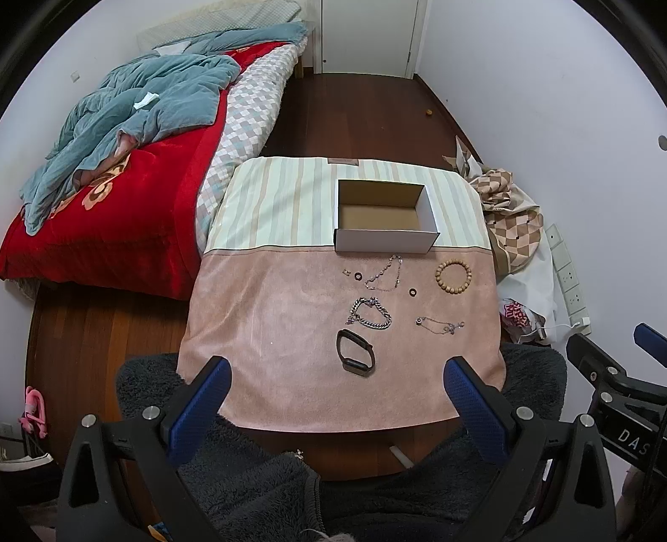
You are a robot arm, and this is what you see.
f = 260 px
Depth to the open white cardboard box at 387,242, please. 442 millimeters
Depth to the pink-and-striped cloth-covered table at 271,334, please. 400 millimeters
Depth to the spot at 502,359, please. 382 millimeters
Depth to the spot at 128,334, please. 807 millimeters
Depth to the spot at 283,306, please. 423 millimeters
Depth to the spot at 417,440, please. 699 millimeters
